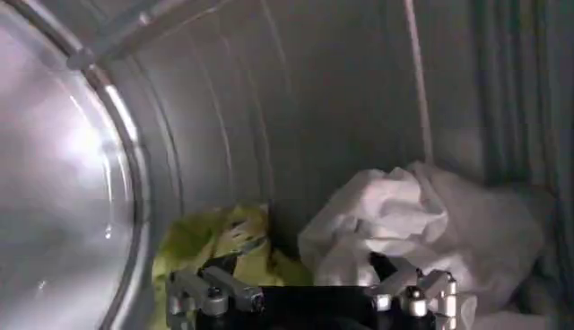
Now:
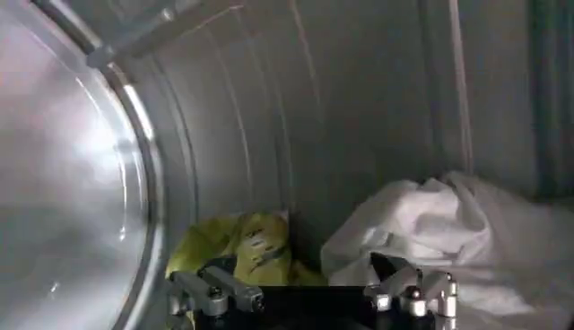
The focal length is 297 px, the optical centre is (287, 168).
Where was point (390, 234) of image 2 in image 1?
[359, 220]
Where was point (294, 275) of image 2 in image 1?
[274, 263]
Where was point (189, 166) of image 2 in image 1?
[173, 164]
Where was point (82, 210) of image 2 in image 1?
[67, 210]
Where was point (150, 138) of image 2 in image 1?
[134, 139]
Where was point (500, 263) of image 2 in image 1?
[459, 242]
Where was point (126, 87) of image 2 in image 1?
[108, 88]
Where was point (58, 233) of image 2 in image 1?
[44, 233]
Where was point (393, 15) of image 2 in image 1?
[358, 15]
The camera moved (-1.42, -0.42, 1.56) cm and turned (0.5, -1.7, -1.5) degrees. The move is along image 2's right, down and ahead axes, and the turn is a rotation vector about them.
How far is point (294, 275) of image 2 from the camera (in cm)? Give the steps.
Same point in image 1: (274, 263)
Lens distortion: small
Corrected for the turn = (274, 263) rotated by (-0.5, 1.7, 1.5) degrees = (280, 266)
Parallax in x = 280 - 294 = -14 px
Pixels from centre = 280 - 287 = -7 px
Depth = (focal length * move right - pixels from centre * move ahead) / parallax = (297 * (-1.42) - (-7) * 1.56) / (-14) = (-421.74 - (-10.92)) / (-14) = -410.82 / (-14) = 29.3 cm
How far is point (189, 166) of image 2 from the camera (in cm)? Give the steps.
Same point in image 1: (173, 164)
Lens distortion: small
Corrected for the turn = (173, 164) rotated by (-0.5, 1.7, 1.5) degrees = (183, 164)
Parallax in x = 183 - 189 = -6 px, too small to triangulate
Depth: about 46.4 cm
